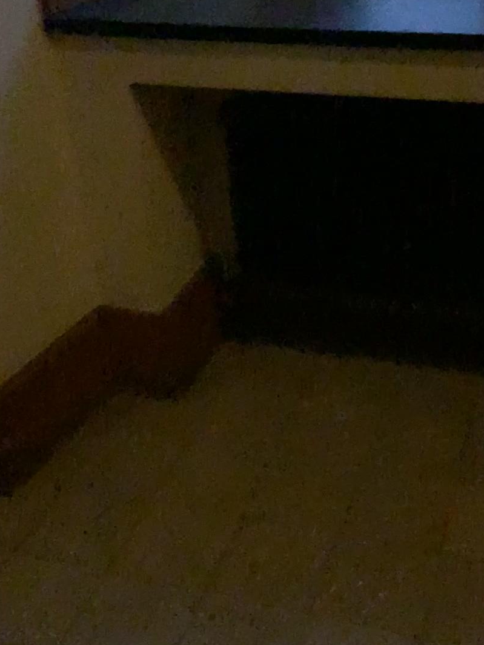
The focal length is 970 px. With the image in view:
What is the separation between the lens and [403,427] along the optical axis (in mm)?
2189

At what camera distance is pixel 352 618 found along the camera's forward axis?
1.75 meters

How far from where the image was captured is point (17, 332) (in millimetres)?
2108

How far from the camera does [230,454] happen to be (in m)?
2.16

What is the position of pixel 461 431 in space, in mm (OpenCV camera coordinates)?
(488, 242, 2154)

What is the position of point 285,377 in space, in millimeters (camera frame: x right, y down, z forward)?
(106, 133, 2396)

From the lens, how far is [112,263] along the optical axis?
225cm

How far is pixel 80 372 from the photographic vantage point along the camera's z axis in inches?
89.2

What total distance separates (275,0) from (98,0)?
654 mm

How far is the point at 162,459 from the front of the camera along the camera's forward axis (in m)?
2.17

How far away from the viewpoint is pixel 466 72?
1710 mm

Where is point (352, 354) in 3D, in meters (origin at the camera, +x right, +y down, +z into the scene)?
(0.28, 0.08, 2.44)

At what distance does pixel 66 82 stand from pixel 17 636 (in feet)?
3.55

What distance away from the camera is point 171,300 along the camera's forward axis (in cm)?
232
